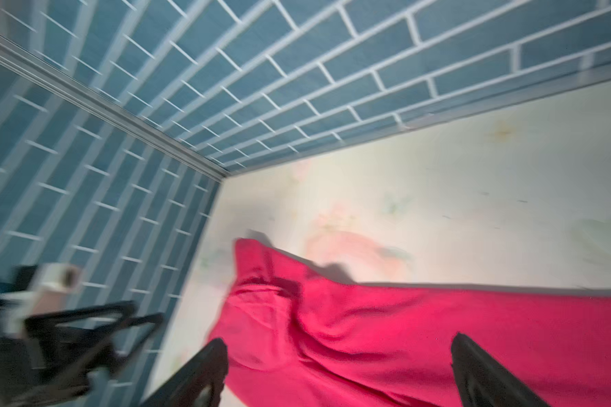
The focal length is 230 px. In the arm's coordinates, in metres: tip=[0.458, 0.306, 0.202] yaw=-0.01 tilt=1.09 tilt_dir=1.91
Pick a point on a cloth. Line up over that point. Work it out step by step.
Cloth: pixel (330, 346)
Spot straight below the gripper: (437, 349)
Error right in the image ≈ -0.128 m
Error up in the image ≈ 0.006 m
Image right, in the arm's axes = (cos(yaw), sin(yaw)) = (cos(-0.01), sin(-0.01)) = (1.000, -0.010)
Image up, in the arm's axes = (-sin(yaw), cos(yaw)) = (0.010, 1.000)
Move = error right × image right + error up × image up = -0.128 × (1.000, -0.010) + 0.006 × (0.010, 1.000) = (-0.128, 0.007) m
New position = tip + move = (0.458, 0.306) + (-0.128, 0.007) = (0.330, 0.313) m
Length of the move = √((-0.128)² + 0.007²) = 0.128 m
Lined up before moving (within 0.02 m)? 0.128 ≥ 0.02, so no
